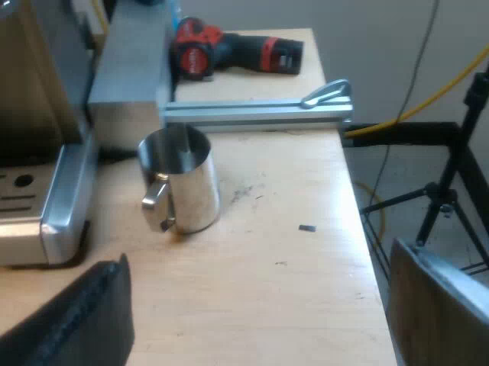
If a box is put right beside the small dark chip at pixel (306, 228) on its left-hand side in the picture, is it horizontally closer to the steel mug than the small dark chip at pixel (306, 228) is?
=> yes
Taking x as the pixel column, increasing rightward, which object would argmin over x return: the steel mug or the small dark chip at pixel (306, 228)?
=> the steel mug
